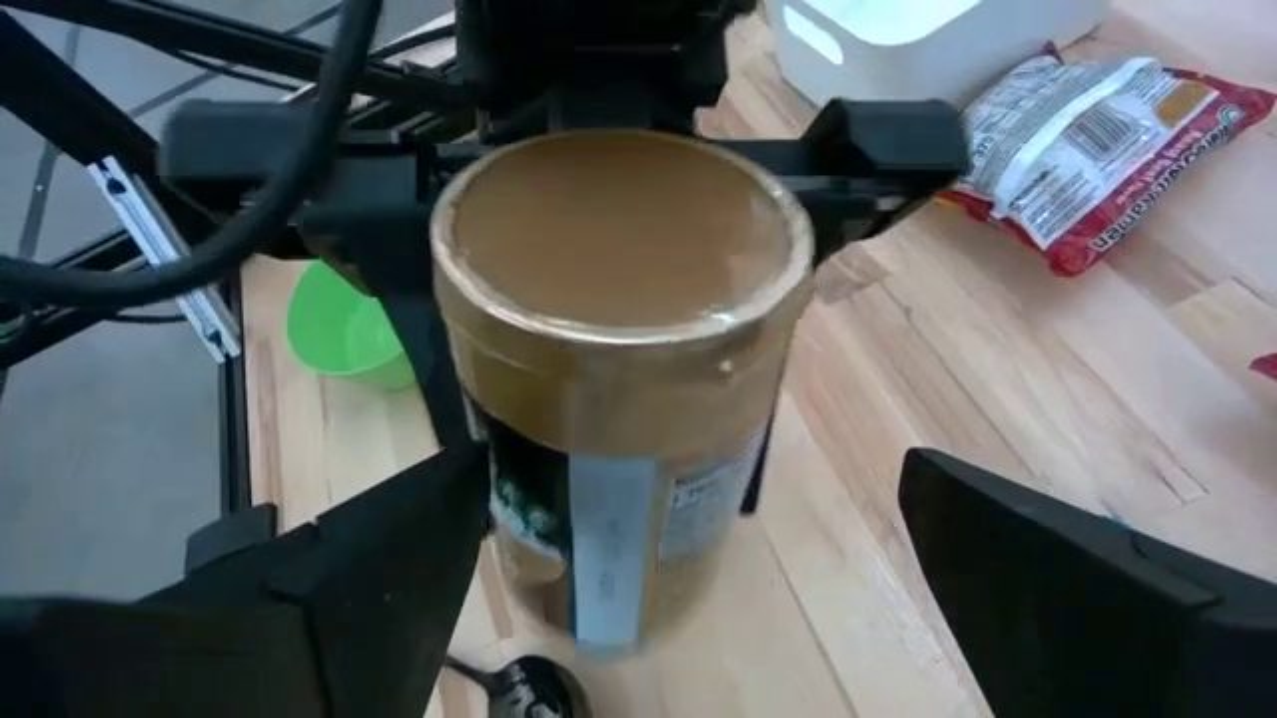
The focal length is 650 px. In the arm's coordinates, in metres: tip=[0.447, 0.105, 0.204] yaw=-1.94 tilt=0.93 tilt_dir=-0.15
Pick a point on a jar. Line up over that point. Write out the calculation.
Jar: pixel (621, 379)
Where the gripper would land: (702, 472)
Offset right in the picture: about -0.004 m
Offset up in the picture: about 0.003 m
Picture right, in the arm's axes = (cos(yaw), sin(yaw)) = (cos(-1.94), sin(-1.94)) = (-0.361, -0.933)
Picture up, in the arm's axes = (-sin(yaw), cos(yaw)) = (0.933, -0.361)
Move = offset right * picture right + offset up * picture up = -0.004 * (-0.361, -0.933) + 0.003 * (0.933, -0.361) = (0.004, 0.003) m
New position = tip + move = (0.447, 0.105) + (0.004, 0.003) = (0.451, 0.108) m
Distance to move = sqrt(0.004^2 + 0.003^2) = 0.005 m
Already lined up (within 0.02 m)? 0.005 < 0.02, so yes
